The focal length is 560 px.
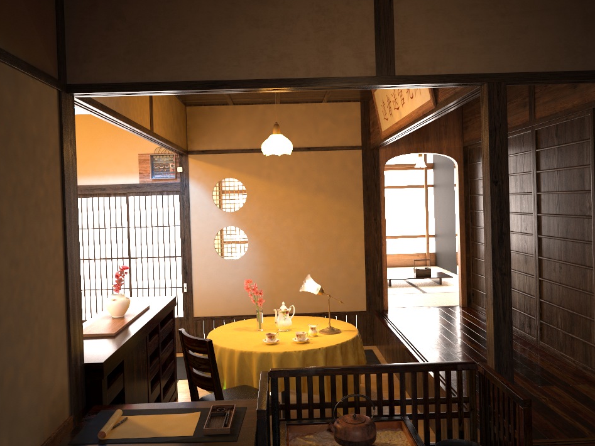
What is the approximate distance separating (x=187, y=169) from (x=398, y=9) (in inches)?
170

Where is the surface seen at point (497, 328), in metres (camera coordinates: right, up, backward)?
(1.09, -0.57, -3.05)

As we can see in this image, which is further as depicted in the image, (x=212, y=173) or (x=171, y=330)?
(x=212, y=173)

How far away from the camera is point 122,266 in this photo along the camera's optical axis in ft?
14.5

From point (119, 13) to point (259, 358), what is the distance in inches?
103

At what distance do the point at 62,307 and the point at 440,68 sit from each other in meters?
2.34

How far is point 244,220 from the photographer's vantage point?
6.87m

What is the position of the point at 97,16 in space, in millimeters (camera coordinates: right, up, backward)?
(-1064, 1099, -2923)

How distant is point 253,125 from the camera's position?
6828 mm

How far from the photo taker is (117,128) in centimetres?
677

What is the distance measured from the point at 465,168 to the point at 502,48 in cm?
406

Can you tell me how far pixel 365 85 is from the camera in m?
2.98

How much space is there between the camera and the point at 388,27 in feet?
9.74

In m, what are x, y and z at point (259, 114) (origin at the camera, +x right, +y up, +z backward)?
(-0.47, 1.33, -6.82)

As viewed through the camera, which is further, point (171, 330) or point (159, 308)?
point (171, 330)

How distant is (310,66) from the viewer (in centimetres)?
297

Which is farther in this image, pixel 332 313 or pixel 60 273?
pixel 332 313

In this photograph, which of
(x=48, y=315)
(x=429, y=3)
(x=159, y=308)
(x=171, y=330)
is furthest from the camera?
(x=171, y=330)

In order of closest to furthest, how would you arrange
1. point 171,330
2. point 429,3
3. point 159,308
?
point 429,3
point 159,308
point 171,330

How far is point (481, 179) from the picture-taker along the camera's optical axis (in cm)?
650

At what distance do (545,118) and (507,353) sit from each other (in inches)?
99.8

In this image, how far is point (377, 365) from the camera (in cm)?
301

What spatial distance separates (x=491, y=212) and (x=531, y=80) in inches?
29.5
